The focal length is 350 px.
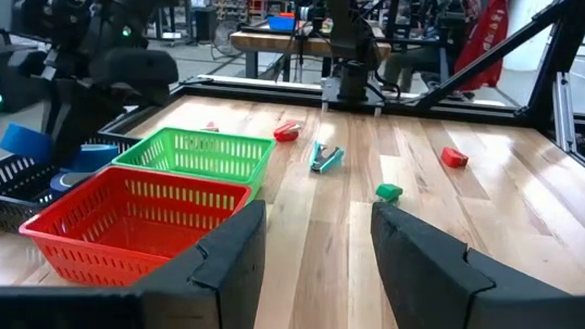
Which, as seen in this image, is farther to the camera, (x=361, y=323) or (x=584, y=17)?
(x=584, y=17)

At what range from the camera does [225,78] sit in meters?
0.83

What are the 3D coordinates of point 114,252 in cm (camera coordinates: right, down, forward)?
(-13.1, 6.5, 25.7)

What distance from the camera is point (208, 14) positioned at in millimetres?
3600

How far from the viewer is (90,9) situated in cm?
31.7

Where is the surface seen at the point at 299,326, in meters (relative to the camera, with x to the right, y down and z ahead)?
(0.005, 0.126, 0.273)

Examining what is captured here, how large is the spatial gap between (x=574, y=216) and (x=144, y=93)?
1.644ft

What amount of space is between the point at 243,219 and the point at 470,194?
1.462 feet

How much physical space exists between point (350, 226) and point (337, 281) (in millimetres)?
85

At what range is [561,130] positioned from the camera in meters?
0.60

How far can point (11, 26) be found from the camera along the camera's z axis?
272 millimetres

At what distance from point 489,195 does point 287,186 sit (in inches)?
10.43

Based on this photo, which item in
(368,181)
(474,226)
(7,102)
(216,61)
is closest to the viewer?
(474,226)

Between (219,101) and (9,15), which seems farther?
(219,101)

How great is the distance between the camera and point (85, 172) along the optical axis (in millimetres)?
372

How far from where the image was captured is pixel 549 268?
1.126 ft

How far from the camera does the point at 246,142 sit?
445 millimetres

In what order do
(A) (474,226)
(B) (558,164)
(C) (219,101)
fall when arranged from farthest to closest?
(C) (219,101), (B) (558,164), (A) (474,226)

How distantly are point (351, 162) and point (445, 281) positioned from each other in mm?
469

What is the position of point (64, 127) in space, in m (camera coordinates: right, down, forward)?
(-0.207, -0.034, 0.315)

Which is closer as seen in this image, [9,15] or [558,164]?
[9,15]

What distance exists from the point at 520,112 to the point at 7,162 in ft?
2.73

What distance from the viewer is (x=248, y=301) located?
0.260ft
